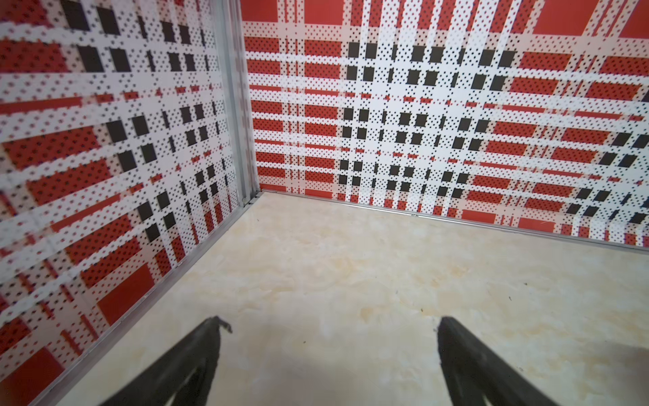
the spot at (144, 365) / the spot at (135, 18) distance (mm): 344
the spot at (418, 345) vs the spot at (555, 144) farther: spot at (555, 144)
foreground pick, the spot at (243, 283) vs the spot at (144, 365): spot at (144, 365)
